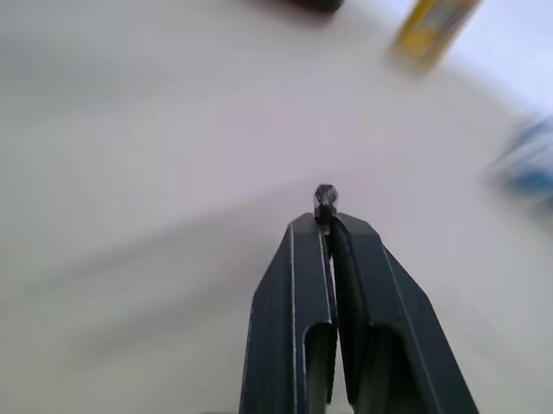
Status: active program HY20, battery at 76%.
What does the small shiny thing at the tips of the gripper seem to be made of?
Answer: Metal
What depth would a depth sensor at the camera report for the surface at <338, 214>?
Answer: 0.089 m
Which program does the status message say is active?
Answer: HY20
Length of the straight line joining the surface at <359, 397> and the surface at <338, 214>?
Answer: 0.042 m
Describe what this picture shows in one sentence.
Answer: Two dark gripper fingers are closed around a small shiny piece above a pale surface, with blurry yellow, blue-and-white and dark objects near the edges.
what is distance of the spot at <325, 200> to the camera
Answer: 0.094 m
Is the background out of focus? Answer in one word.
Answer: Yes
